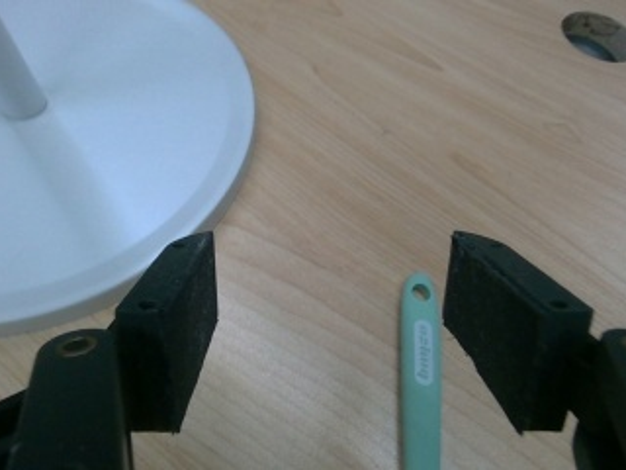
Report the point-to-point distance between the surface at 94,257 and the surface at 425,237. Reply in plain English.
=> It comes to 13.8 centimetres.
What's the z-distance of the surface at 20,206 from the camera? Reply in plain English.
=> Roughly 16.6 centimetres.
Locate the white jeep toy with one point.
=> I can't find the white jeep toy in this picture.
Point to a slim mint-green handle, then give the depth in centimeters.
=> 419,382, 15.4 centimetres
